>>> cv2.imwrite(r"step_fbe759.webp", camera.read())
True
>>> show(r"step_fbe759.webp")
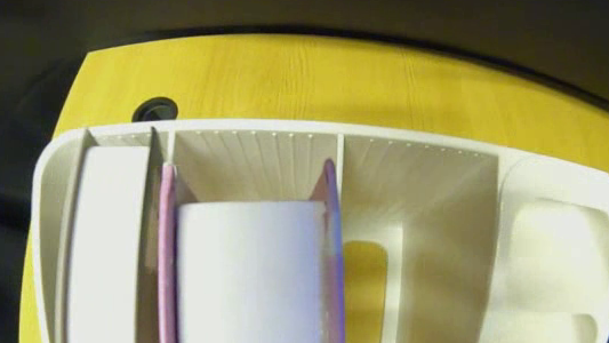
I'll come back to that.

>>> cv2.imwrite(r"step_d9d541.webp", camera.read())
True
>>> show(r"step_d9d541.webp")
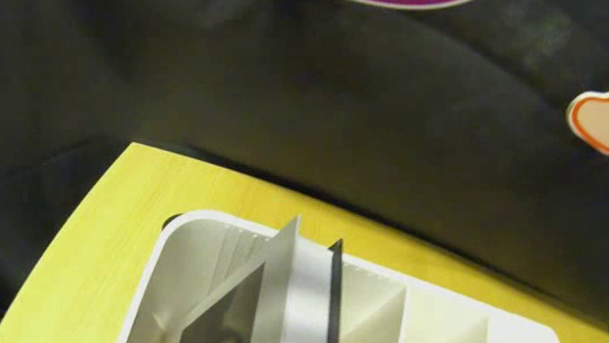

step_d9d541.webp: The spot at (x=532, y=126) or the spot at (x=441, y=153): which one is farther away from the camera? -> The spot at (x=441, y=153).
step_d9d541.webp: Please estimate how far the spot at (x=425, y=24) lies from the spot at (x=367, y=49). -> 5.8 cm.
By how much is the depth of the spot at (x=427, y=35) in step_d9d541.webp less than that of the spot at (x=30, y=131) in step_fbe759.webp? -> 16.6 cm.
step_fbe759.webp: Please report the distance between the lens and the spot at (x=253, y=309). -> 7.4 cm.
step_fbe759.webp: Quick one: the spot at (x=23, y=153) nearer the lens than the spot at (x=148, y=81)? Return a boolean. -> False
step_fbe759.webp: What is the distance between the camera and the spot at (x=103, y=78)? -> 38.9 cm.
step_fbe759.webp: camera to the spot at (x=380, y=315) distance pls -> 31.3 cm.
